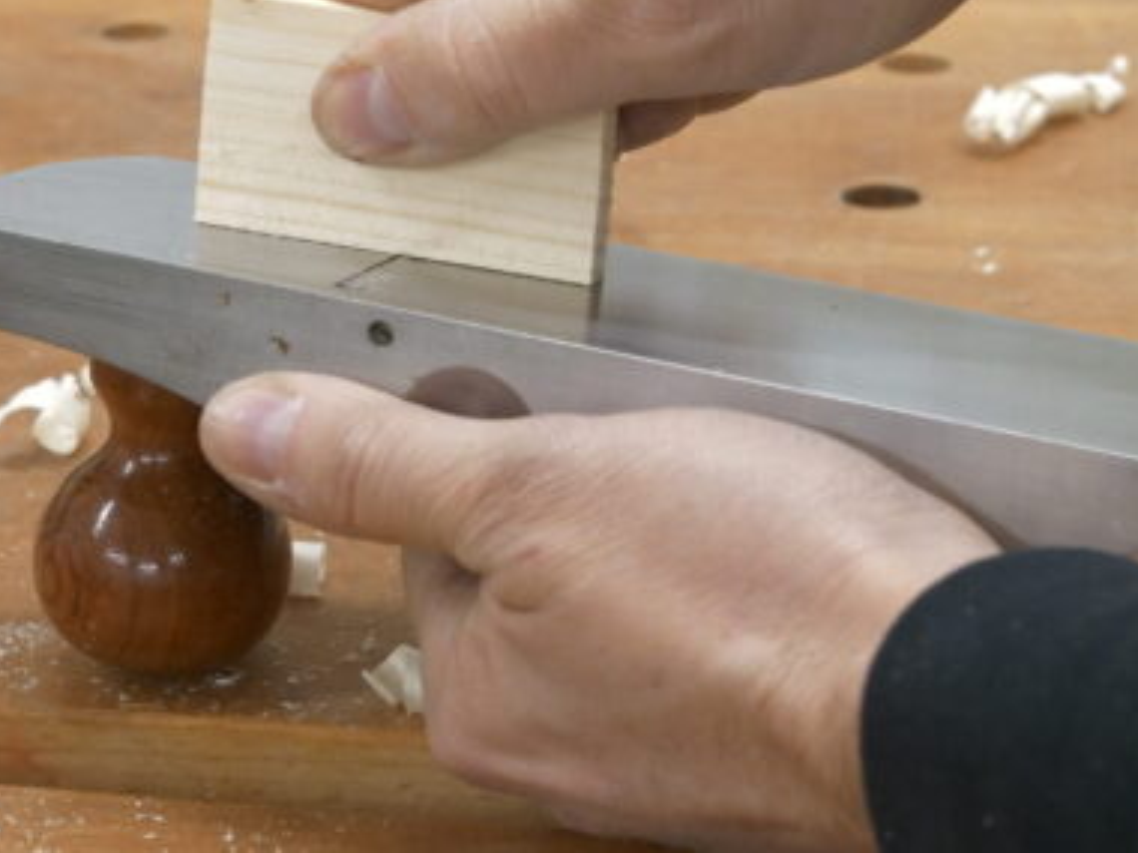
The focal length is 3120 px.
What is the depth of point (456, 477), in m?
0.540
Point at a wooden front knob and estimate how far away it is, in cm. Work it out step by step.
Position in the image: (157, 543)
Edge pixels: (103, 363), (196, 671)
Apparent size = √((196 - 103)² + (671 - 363)²) = 322 px
Physical size ≈ 6.0 cm
Distance from the camera = focal length × physical size / apparent size = 3120 × 6.0 / 322 = 58.1 cm
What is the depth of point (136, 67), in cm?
89.1
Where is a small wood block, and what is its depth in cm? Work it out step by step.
Position in the image: (381, 202)
Edge pixels: (205, 91), (603, 243)
Apparent size = √((603 - 205)² + (243 - 91)²) = 426 px
Physical size ≈ 8.1 cm
Distance from the camera = focal length × physical size / apparent size = 3120 × 8.1 / 426 = 59.3 cm
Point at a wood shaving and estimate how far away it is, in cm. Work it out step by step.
Position in the image: (1043, 103)
Edge pixels: (965, 127), (1130, 73)
Apparent size = √((1130 - 965)² + (127 - 73)²) = 174 px
Physical size ≈ 4.7 cm
Distance from the camera = focal length × physical size / apparent size = 3120 × 4.7 / 174 = 84.3 cm
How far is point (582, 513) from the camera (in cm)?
53.3
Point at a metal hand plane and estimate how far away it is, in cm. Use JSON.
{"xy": [741, 351], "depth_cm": 56.9}
